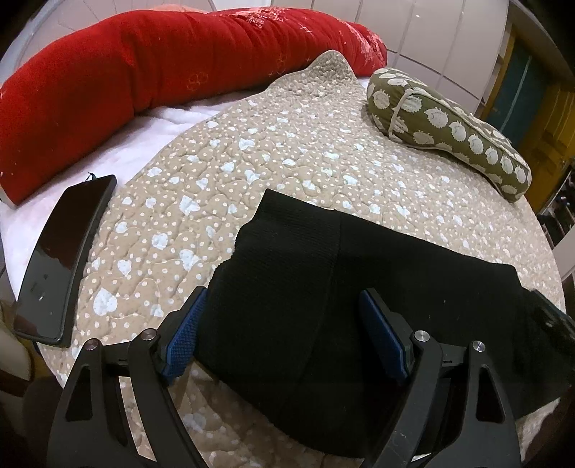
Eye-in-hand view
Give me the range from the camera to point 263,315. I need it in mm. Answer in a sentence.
Point 263,315 lies at roughly 92 millimeters from the camera.
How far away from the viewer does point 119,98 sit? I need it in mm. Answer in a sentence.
In this image, the depth of point 119,98 is roughly 173 millimeters.
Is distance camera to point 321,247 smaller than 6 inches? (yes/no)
Yes
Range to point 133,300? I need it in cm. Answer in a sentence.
The distance from the camera to point 133,300 is 10 centimeters.
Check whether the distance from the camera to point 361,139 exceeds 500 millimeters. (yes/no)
No
